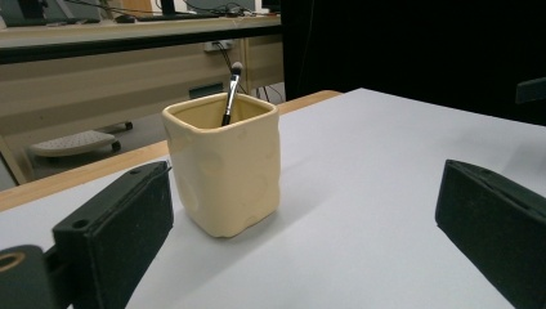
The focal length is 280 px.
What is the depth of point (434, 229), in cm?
25.7
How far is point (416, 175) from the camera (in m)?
0.339
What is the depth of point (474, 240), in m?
0.077
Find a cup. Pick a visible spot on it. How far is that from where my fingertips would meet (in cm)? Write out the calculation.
Where the fingertips would meet: pixel (297, 173), depth ≈ 11.4 cm
Cup: pixel (224, 157), depth ≈ 20.8 cm
Ahead = object depth - fingertip depth = 20.8 - 11.4 = 9.4 cm
Right of the fingertips ≈ -4.6 cm
Down from the fingertips ≈ -0.5 cm
Distance = √(ahead² + right² + down²) = √(9.4² + (-4.6)² + (-0.5)²) = 10.5 cm
